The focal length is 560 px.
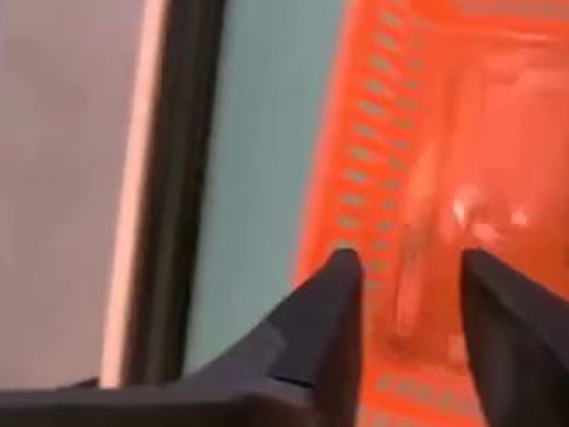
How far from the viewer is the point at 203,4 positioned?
8.24 inches

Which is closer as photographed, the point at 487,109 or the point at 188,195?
the point at 487,109

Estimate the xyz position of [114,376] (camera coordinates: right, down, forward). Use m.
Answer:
(-0.062, 0.060, 0.222)

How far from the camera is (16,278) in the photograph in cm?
122.0

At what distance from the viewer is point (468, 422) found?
15.0 centimetres

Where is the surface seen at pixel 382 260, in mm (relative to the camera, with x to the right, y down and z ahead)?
(28, 13, 158)

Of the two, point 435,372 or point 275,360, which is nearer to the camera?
point 275,360

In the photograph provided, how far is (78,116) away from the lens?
3.742 ft

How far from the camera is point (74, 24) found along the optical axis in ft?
3.753

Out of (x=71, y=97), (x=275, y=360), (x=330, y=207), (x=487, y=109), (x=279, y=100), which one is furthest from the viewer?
(x=71, y=97)

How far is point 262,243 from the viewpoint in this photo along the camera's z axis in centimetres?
21.1

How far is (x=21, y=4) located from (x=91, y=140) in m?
0.352

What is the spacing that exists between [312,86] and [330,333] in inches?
5.63

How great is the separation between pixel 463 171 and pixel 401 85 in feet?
0.114

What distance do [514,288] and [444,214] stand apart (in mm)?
87

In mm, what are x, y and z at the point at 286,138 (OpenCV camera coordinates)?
(1, -28, 207)

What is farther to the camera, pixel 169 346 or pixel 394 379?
pixel 169 346

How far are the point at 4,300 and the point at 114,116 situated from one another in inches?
18.13

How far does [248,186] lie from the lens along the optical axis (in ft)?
0.703

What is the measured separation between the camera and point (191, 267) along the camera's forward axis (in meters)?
0.220

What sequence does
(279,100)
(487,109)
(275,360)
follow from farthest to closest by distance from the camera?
(279,100)
(487,109)
(275,360)

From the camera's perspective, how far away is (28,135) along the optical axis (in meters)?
1.202

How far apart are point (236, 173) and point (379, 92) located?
85mm
